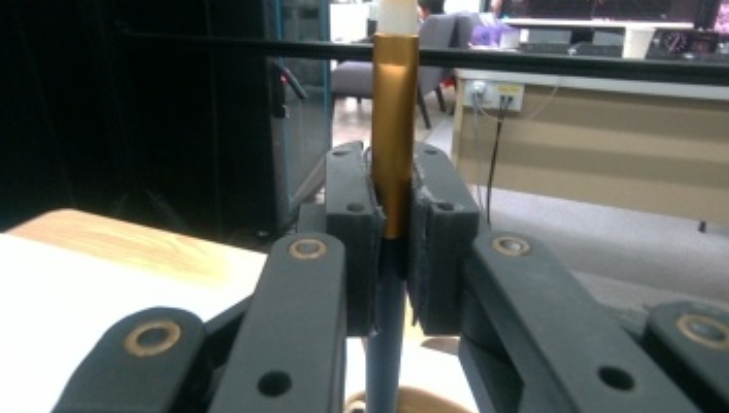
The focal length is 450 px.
| estimated depth of the slim pen located at (393,133) | 0.09 m |
| point (649,168) distance from lens | 1.30 m |
| farther from camera (point (719,283) vs point (153,69)) | point (719,283) |
| more remote of point (141,11) and point (224,290) | point (141,11) |
| line length point (153,69) to the slim pen located at (393,133) | 1.41 m |
| farther from lens, point (48,36) or point (655,224) | point (655,224) |
